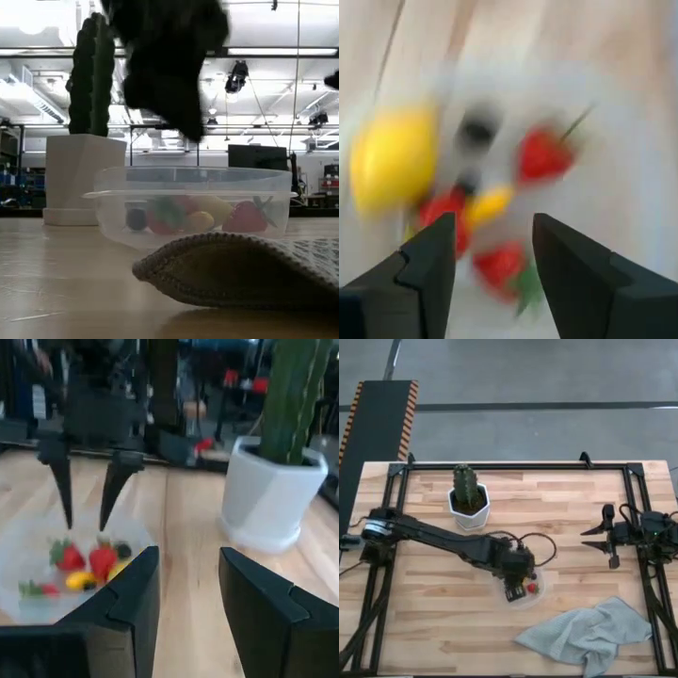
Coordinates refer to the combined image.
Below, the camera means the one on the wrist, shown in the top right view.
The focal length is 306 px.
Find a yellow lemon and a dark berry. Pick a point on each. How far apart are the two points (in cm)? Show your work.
Yellow lemon: pixel (395, 161), depth ≈ 12.6 cm
Dark berry: pixel (479, 127), depth ≈ 17.1 cm
Offset across the image ≈ 4.2 cm
Depth offset = 17.1 − 12.6 = 4.5 cm
Straight-line distance = √(offset across the image² + depth offset²) = √(4.2² + 4.5²) = 6.2 cm
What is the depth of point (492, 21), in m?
0.172
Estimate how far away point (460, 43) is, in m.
0.169
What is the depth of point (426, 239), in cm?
8.1
